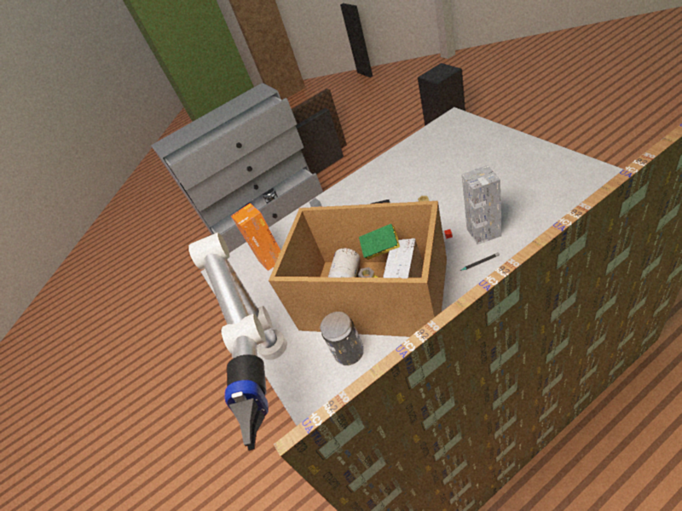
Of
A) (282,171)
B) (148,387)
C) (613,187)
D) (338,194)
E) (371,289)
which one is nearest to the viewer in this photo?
(613,187)

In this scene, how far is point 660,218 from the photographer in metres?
0.943

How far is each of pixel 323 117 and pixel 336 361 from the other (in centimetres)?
196.4

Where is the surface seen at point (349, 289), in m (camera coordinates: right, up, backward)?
(0.019, -0.077, -1.001)

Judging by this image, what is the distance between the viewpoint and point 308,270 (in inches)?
48.68

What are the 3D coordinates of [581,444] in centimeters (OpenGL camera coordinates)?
(78.3, -61.6, -142.4)

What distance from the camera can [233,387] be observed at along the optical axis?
72.6cm

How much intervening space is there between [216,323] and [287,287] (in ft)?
4.285

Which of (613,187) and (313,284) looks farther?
(313,284)

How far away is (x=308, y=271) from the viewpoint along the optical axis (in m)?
1.236

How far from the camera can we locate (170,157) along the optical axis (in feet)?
6.815

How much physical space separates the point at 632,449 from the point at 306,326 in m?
1.113

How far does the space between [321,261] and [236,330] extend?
1.711 ft

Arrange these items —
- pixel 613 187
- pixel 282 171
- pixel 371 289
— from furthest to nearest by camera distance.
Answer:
pixel 282 171 → pixel 371 289 → pixel 613 187

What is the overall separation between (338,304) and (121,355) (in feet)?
5.552

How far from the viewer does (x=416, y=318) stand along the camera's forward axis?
3.376ft

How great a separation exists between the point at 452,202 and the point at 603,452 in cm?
93.2

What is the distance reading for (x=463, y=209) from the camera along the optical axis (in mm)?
1350

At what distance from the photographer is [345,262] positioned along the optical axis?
1.212 metres

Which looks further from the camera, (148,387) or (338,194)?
(148,387)

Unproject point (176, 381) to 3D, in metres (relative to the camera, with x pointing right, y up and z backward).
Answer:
(-0.772, -0.588, -2.050)

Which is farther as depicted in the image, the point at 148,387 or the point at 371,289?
the point at 148,387

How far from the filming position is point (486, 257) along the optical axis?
3.897 feet
